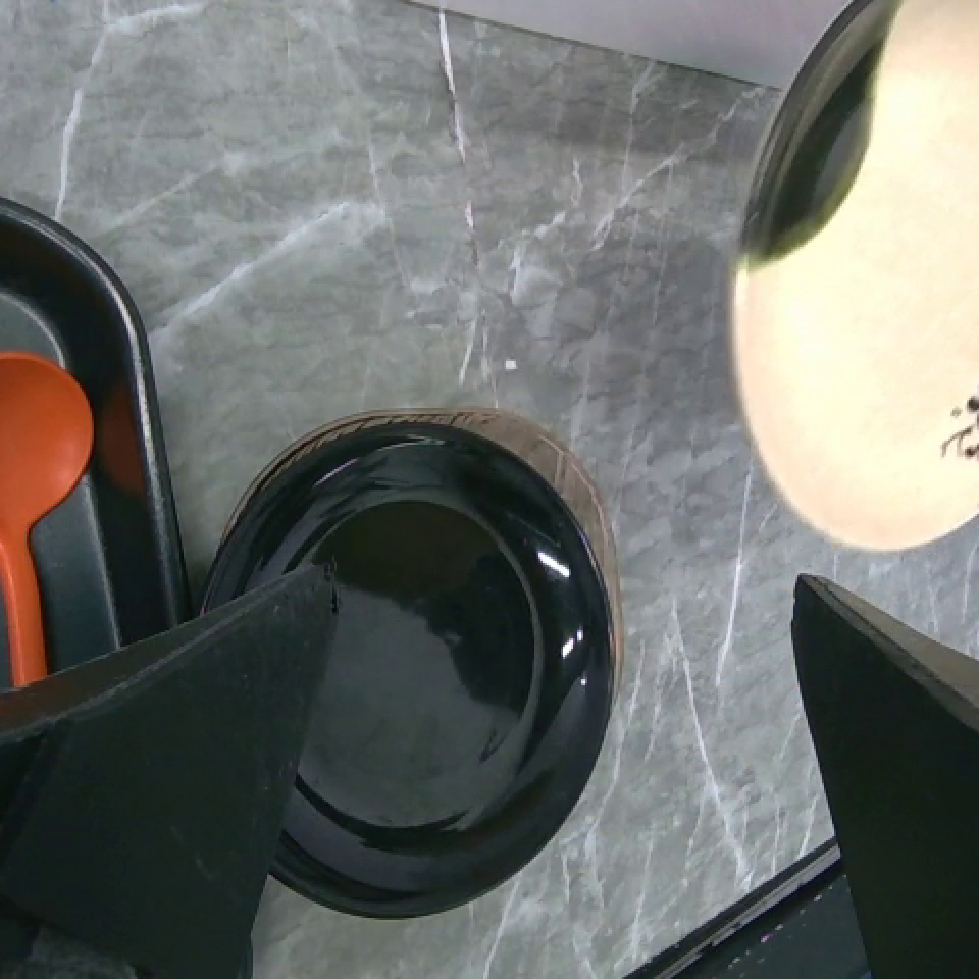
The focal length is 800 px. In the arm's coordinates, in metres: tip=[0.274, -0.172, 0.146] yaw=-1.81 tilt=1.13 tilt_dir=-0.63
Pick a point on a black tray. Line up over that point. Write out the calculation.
Black tray: pixel (137, 468)
Going straight down, the gripper lands at: (312, 581)
Gap right in the picture: about -0.054 m
Gap up in the picture: about 0.029 m
Picture right, in the arm's axes = (cos(yaw), sin(yaw)) = (cos(-1.81), sin(-1.81)) = (-0.237, -0.972)
Picture up, in the arm's axes = (-sin(yaw), cos(yaw)) = (0.972, -0.237)
Move = gap right * picture right + gap up * picture up = -0.054 * (-0.237, -0.972) + 0.029 * (0.972, -0.237) = (0.041, 0.046) m
Goal = tip + move = (0.274, -0.172) + (0.041, 0.046) = (0.315, -0.126) m
Length of the move = sqrt(0.041^2 + 0.046^2) = 0.062 m
Lined up before moving (within 0.02 m)? 0.062 >= 0.02, so no
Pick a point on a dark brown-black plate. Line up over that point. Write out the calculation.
Dark brown-black plate: pixel (433, 694)
Going straight down, the gripper lands at: (312, 581)
Gap right in the picture: about 0.040 m
Gap up in the picture: about -0.038 m
Picture right, in the arm's axes = (cos(yaw), sin(yaw)) = (cos(-1.81), sin(-1.81)) = (-0.237, -0.972)
Picture up, in the arm's axes = (-sin(yaw), cos(yaw)) = (0.972, -0.237)
Move = gap right * picture right + gap up * picture up = 0.040 * (-0.237, -0.972) + (-0.038) * (0.972, -0.237) = (-0.046, -0.030) m
Goal = tip + move = (0.274, -0.172) + (-0.046, -0.030) = (0.228, -0.202) m
Length of the move = sqrt((-0.046)^2 + (-0.030)^2) = 0.055 m
Lined up before moving (within 0.02 m)? 0.055 >= 0.02, so no
